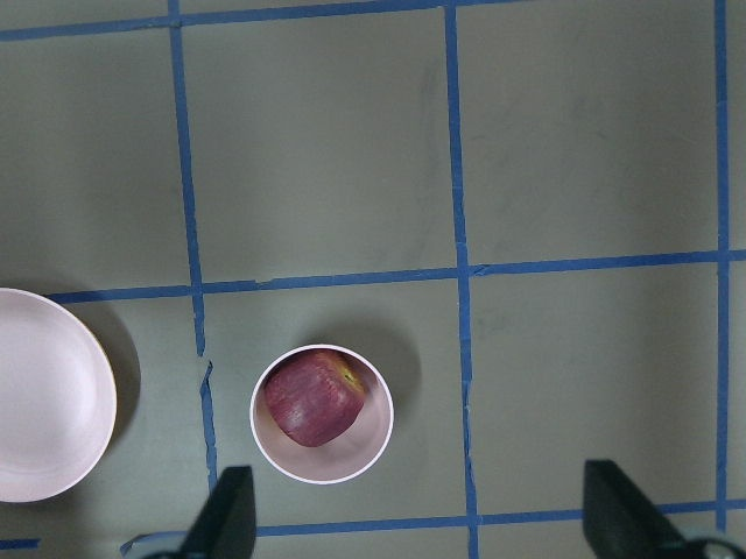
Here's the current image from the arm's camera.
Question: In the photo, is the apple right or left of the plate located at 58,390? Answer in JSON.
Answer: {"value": "right"}

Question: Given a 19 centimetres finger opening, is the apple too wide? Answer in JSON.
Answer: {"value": false}

